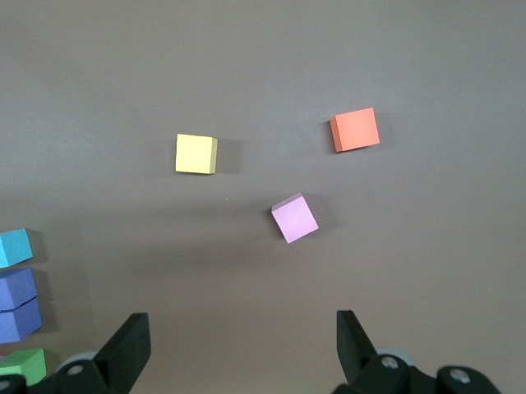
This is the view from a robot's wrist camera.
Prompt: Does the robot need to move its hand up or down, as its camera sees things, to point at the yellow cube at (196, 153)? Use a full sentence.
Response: Judging by the wrist camera, the tool tip reaches alignment with the yellow cube at (196, 153) by moving up.

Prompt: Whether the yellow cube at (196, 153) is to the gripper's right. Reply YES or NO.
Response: NO

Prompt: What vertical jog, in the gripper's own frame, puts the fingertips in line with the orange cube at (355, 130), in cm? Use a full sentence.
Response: Aligning the fingers with the orange cube at (355, 130), as seen in the wrist camera, takes a vertical move of 12.7 cm up.

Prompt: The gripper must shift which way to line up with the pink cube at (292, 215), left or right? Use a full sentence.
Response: Compared with the jaws, the pink cube at (292, 215) is off to the right.

